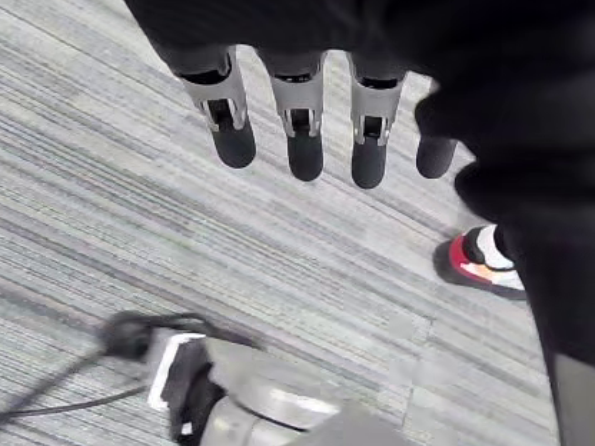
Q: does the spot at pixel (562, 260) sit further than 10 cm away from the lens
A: No
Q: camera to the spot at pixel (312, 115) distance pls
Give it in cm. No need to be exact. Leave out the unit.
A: 17
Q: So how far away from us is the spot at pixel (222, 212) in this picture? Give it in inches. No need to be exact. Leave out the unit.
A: 24
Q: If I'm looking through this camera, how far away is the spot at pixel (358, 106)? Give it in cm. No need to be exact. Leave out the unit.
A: 16
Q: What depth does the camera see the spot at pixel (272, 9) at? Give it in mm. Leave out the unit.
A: 84
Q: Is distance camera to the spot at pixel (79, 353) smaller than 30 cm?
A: No
